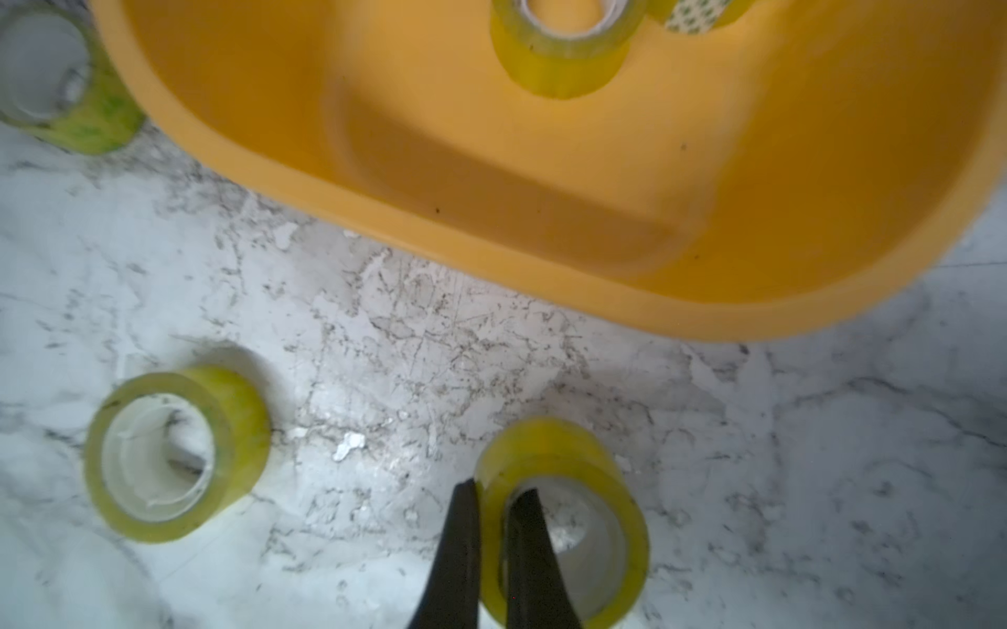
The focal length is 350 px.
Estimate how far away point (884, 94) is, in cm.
8.0
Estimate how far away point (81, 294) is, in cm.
12.9
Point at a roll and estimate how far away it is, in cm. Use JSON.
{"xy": [176, 448], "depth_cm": 12.3}
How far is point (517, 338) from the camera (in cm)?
12.3
